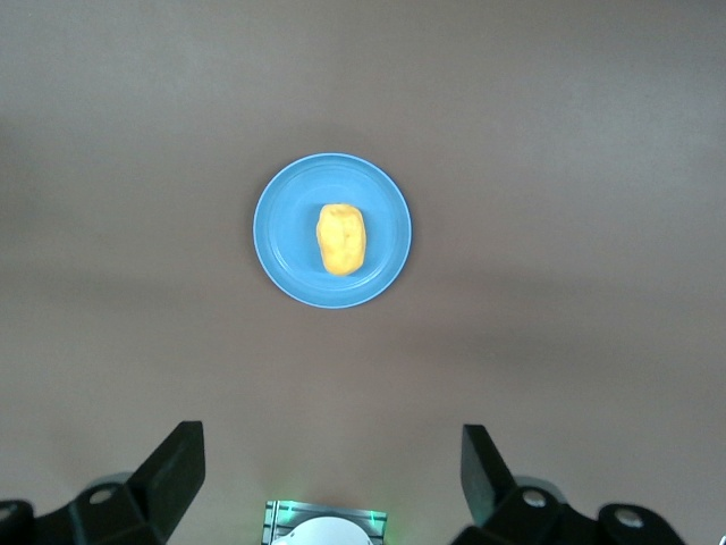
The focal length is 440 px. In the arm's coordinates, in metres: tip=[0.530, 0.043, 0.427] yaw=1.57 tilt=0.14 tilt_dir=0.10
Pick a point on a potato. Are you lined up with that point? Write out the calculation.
Potato: at (340, 237)
Going straight down, the gripper lands at: (349, 243)
Offset right in the image ≈ -0.010 m
Offset up in the image ≈ 0.008 m
Image right, in the arm's axes = (cos(yaw), sin(yaw)) = (cos(1.57), sin(1.57)) = (0.001, 1.000)
Image up, in the arm's axes = (-sin(yaw), cos(yaw)) = (-1.000, 0.001)
Move = offset right × image right + offset up × image up = -0.010 × (0.001, 1.000) + 0.008 × (-1.000, 0.001) = (-0.008, -0.010) m
Target = tip + move = (0.530, 0.043) + (-0.008, -0.010) = (0.522, 0.033) m
Distance to move = √((-0.008)² + (-0.010)²) = 0.013 m
Lined up (within 0.02 m)? 0.013 < 0.02, so yes
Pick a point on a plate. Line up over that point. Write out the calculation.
Plate: at (283, 228)
Going straight down, the gripper lands at: (349, 243)
Offset right in the image ≈ -0.086 m
Offset up in the image ≈ 0.014 m
Image right, in the arm's axes = (cos(yaw), sin(yaw)) = (cos(1.57), sin(1.57)) = (0.001, 1.000)
Image up, in the arm's axes = (-sin(yaw), cos(yaw)) = (-1.000, 0.001)
Move = offset right × image right + offset up × image up = -0.086 × (0.001, 1.000) + 0.014 × (-1.000, 0.001) = (-0.014, -0.086) m
Target = tip + move = (0.530, 0.043) + (-0.014, -0.086) = (0.516, -0.043) m
Distance to move = √((-0.014)² + (-0.086)²) = 0.087 m
Lined up already (within 0.02 m)? 0.087 ≥ 0.02, so no
